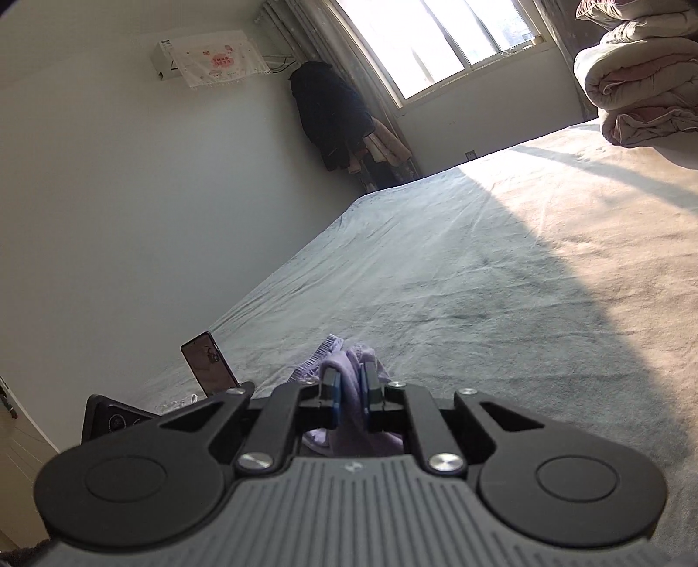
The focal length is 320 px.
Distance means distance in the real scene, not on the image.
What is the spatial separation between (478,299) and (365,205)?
1346 mm

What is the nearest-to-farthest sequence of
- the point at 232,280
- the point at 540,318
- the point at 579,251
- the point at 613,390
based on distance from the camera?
1. the point at 613,390
2. the point at 540,318
3. the point at 579,251
4. the point at 232,280

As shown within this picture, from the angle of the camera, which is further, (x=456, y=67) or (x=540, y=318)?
(x=456, y=67)

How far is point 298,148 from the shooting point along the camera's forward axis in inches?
96.02

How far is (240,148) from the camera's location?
2063mm

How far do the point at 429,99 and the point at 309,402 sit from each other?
8.901 feet

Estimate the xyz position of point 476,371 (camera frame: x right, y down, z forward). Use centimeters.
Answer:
(14.5, 9.3, 34.5)

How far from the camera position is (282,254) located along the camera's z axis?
7.274 feet

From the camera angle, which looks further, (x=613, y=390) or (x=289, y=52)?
(x=289, y=52)

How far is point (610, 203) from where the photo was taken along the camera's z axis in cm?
44.2

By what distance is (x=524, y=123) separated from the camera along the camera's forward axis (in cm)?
189.8

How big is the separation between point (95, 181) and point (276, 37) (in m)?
2.097

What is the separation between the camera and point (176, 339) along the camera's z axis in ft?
5.334

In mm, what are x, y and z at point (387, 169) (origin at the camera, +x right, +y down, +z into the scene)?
(317, -1030, 2633)

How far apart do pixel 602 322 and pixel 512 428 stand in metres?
0.317

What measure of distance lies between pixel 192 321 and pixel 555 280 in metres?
1.794

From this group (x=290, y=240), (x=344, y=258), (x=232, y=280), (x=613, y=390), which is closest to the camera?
(x=613, y=390)

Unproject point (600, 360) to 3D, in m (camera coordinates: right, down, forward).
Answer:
(0.247, 0.069, 0.246)

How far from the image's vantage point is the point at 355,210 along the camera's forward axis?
1776 millimetres

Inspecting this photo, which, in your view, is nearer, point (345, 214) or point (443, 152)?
point (345, 214)

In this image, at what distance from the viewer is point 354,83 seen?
231.9 centimetres

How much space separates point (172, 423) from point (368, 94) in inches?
112.28

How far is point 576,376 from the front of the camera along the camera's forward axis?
251mm
